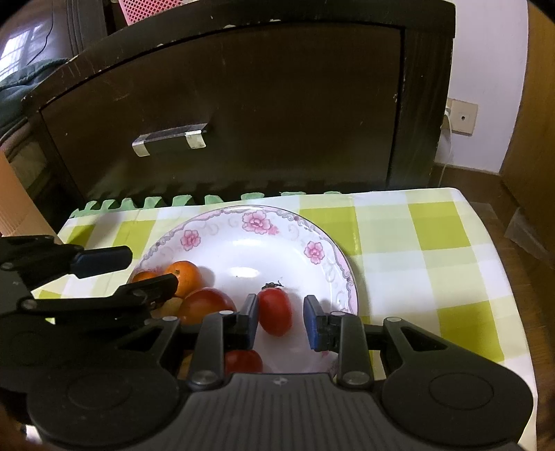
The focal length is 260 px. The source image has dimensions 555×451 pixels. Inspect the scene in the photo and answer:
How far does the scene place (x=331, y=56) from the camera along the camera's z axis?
17.2 cm

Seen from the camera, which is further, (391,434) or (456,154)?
(456,154)

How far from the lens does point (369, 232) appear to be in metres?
0.233

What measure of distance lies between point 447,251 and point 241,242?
19.3 cm

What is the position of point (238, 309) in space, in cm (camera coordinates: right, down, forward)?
(-3.3, 5.4, 19.8)

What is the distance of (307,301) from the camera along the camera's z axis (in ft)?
0.425

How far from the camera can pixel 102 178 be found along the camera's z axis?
0.997 feet

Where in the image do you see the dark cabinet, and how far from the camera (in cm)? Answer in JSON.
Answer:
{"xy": [242, 115], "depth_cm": 22.6}

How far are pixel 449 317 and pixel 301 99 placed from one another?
22.4 centimetres

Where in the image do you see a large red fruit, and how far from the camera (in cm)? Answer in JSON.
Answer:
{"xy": [205, 305], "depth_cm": 16.0}

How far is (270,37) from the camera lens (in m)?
0.165

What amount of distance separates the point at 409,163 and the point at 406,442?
0.257m

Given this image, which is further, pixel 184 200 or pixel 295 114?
pixel 184 200

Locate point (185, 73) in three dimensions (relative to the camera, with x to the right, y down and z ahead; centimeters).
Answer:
(-8.9, -15.8, 19.4)

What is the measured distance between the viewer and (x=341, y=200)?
10.28 inches

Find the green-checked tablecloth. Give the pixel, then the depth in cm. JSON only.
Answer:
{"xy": [433, 250], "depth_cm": 20.8}

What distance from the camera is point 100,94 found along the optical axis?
207mm

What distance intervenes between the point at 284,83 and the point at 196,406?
232 mm

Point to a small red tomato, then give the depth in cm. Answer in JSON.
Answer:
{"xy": [275, 310], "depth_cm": 14.1}

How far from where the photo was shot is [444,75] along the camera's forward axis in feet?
0.515

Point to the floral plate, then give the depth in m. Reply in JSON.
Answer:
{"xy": [256, 222], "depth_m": 0.229}

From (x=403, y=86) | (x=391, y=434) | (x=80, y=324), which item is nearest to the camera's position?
(x=391, y=434)
